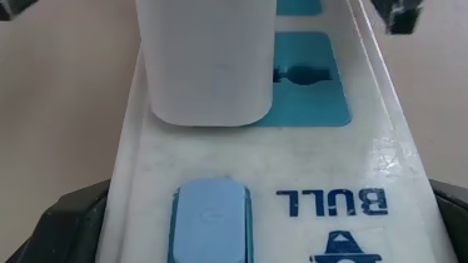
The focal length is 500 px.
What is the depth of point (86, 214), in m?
0.08
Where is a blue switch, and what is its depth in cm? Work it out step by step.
Position in the image: (212, 229)
Endpoints: (170, 234), (252, 234)
Span in the image = 252 - 170 = 82 px
True span ≈ 1.3 cm
Distance from the camera = focal length × true span / span in the image = 500 × 1.3 / 82 = 7.9 cm
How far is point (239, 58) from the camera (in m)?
0.09
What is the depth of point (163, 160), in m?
0.09
